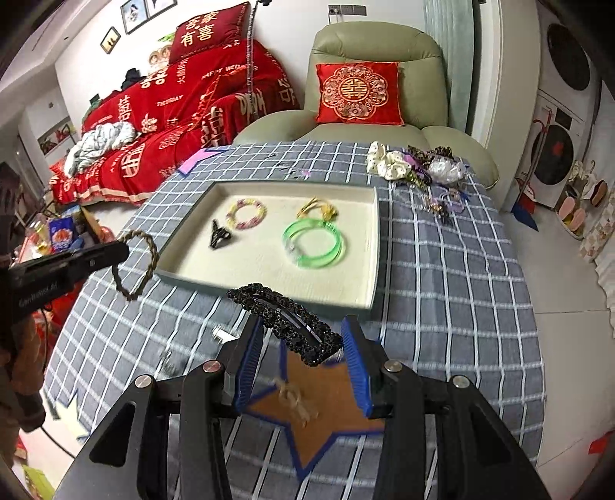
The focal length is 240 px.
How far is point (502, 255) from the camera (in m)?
0.268
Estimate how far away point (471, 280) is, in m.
0.253
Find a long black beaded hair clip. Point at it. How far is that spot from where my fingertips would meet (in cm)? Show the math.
Where the fingertips would meet: at (303, 328), depth: about 12.9 cm
Long black beaded hair clip: at (284, 319), depth: about 12.7 cm
Ahead = object depth - fingertip depth = 12.7 - 12.9 = -0.2 cm
Right of the fingertips: about -1.0 cm
Down from the fingertips: about -0.6 cm
Straight-line distance = sqrt(ahead^2 + right^2 + down^2) = sqrt((-0.2)^2 + (-1.0)^2 + (-0.6)^2) = 1.2 cm
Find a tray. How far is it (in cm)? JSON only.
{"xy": [269, 266], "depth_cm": 29.9}
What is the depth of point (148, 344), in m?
0.244
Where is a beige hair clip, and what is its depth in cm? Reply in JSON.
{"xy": [295, 399], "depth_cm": 19.6}
